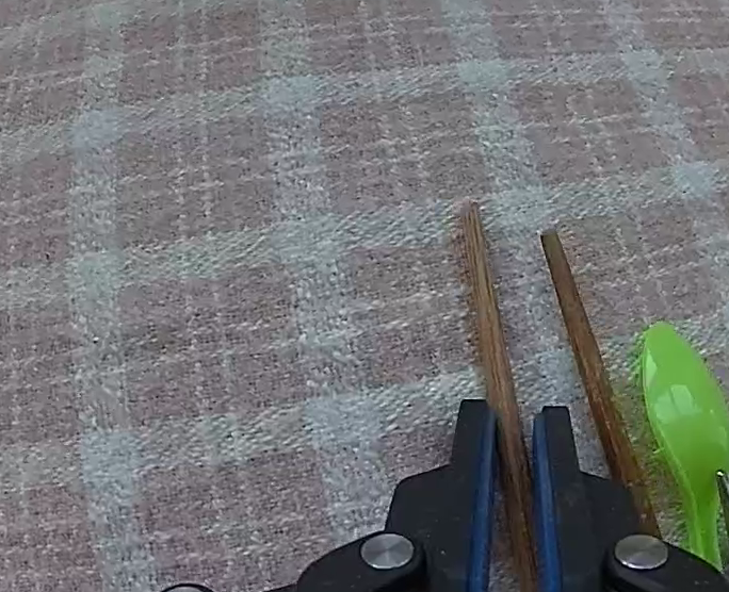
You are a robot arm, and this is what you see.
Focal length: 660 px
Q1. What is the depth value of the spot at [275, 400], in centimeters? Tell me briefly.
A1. The camera depth at the spot at [275, 400] is 12.8 cm.

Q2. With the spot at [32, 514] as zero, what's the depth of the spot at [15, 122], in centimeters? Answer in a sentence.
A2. How much farther the spot at [15, 122] is than the spot at [32, 514] from the camera: 3.2 cm.

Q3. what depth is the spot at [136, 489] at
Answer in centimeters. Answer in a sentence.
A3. The distance from the camera to the spot at [136, 489] is 12.0 cm.

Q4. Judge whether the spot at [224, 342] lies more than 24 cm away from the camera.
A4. no

